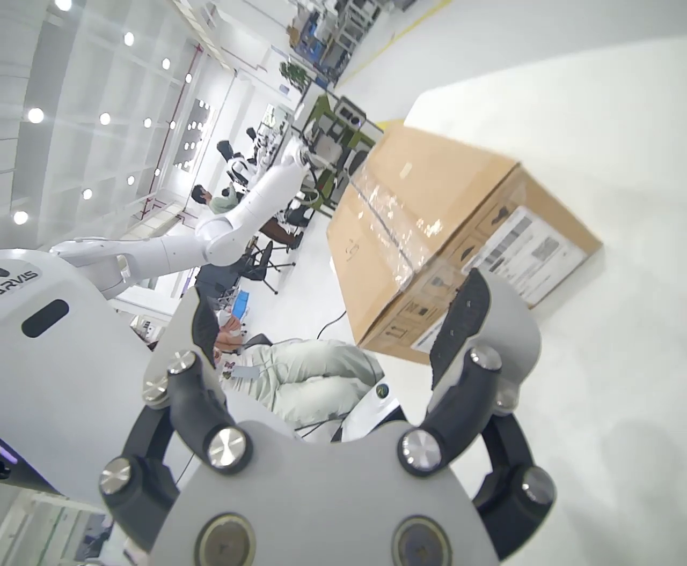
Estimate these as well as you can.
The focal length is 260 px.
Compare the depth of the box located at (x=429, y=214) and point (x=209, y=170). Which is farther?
That would be point (x=209, y=170).
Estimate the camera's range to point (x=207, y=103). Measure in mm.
Approximately 5677 millimetres.
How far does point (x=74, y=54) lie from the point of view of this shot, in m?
Maybe 3.094 metres.
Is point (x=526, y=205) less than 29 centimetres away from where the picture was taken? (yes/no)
yes
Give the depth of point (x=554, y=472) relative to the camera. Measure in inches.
I'd estimate 8.8 inches.
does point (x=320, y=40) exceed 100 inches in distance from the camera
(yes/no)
yes
